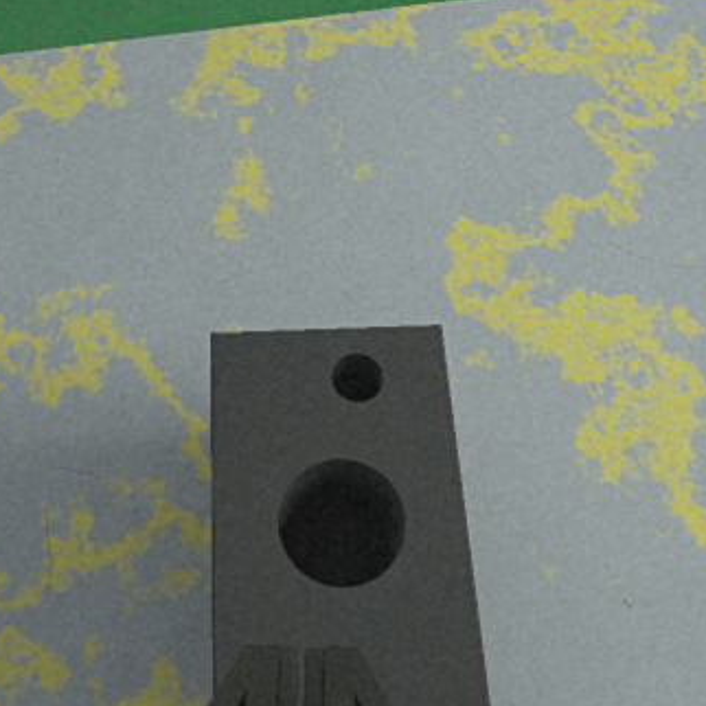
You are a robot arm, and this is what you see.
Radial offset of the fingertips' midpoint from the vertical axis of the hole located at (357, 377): 5.4 cm
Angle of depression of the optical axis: 67 deg
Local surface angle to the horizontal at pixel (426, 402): 0 deg
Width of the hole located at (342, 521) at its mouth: 2.1 cm
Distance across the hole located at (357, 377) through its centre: 0.9 cm
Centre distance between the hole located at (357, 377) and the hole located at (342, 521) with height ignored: 2.5 cm
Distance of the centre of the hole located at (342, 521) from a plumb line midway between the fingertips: 2.9 cm
